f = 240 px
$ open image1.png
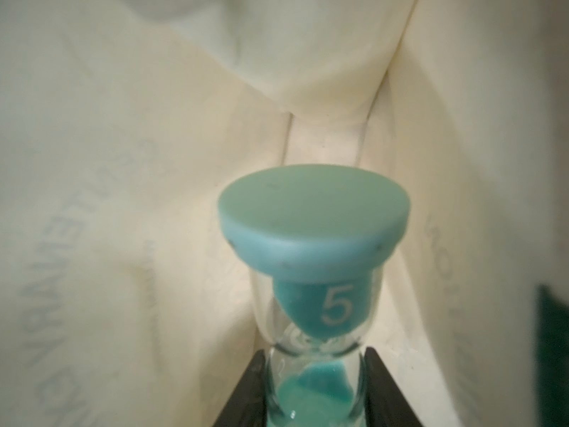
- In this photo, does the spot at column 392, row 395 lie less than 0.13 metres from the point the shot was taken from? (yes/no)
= Yes
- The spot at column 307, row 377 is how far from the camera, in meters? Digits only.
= 0.068
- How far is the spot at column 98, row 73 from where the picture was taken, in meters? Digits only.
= 0.077
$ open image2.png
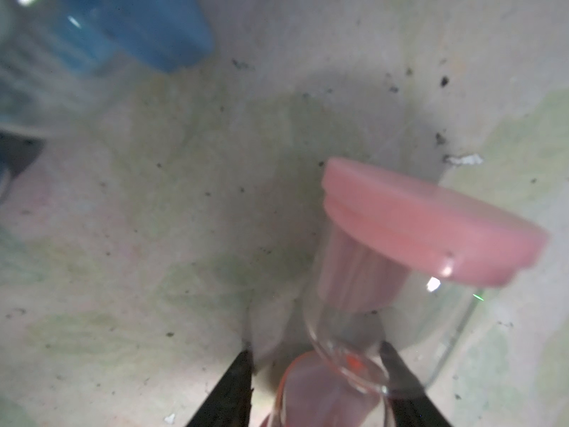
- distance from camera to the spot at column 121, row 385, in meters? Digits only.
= 0.104
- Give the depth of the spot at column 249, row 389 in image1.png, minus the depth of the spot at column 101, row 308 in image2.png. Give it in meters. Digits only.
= -0.027
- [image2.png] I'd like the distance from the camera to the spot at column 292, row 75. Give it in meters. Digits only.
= 0.065
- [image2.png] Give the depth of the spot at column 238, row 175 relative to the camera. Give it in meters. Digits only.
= 0.075
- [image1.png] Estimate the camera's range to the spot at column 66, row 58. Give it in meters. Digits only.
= 0.070
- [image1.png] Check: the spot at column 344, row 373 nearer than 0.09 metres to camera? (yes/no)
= Yes
